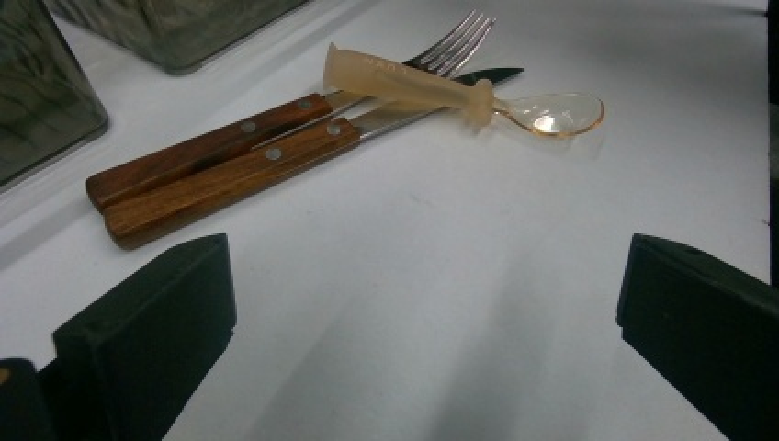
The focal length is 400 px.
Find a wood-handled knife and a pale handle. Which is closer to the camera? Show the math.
Wood-handled knife: pixel (149, 215), depth ≈ 13.3 cm
Pale handle: pixel (364, 74), depth ≈ 17.7 cm
Compare the depths: 13.3 < 17.7
Closer to the camera: wood-handled knife
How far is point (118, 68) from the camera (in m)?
0.194
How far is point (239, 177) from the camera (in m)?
0.147
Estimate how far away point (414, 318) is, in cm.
13.1
